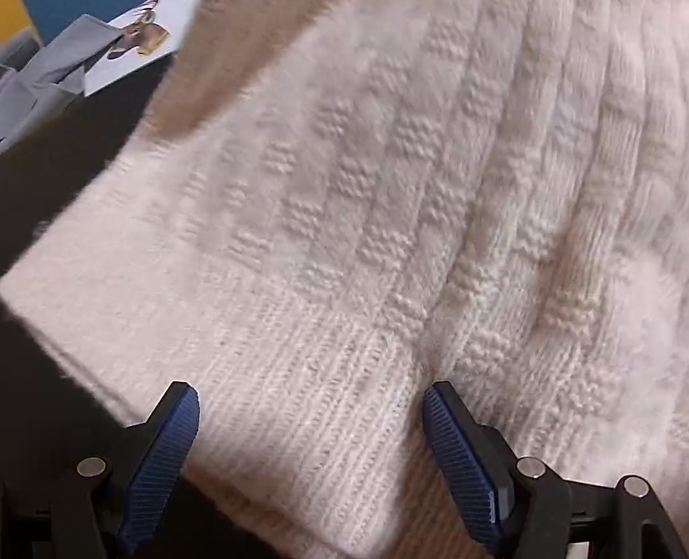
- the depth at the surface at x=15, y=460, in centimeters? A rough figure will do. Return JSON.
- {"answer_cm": 11}
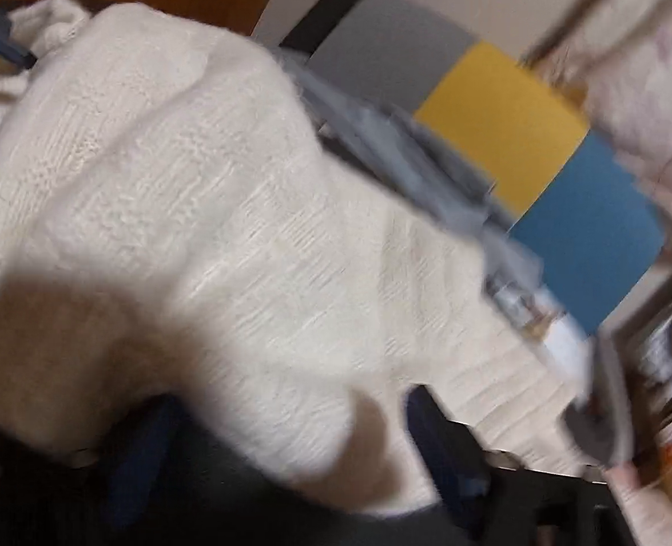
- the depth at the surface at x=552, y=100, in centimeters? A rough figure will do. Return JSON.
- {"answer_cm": 74}
